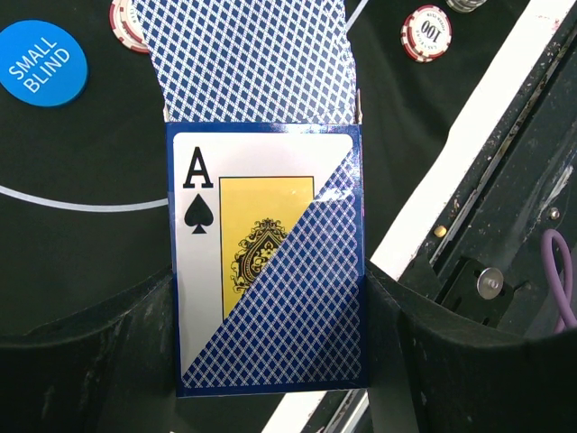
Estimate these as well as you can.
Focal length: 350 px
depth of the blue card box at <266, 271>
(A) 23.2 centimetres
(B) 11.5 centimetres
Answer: (B)
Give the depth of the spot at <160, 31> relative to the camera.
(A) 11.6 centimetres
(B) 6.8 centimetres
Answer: (A)
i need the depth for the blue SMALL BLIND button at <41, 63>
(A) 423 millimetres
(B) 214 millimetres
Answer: (B)
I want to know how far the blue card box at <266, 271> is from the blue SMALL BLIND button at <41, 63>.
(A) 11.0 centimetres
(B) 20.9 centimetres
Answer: (B)
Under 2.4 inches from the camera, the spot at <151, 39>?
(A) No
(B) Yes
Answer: (A)
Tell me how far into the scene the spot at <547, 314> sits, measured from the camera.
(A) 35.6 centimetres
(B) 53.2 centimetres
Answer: (A)
